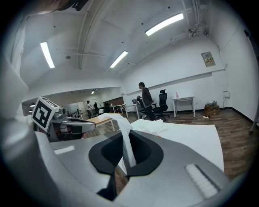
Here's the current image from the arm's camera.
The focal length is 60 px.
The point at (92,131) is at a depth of 2215mm.
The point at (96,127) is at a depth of 2660mm.
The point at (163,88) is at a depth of 2438mm.
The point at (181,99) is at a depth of 1764mm.
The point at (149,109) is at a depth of 1864mm.
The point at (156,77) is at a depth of 2499mm.
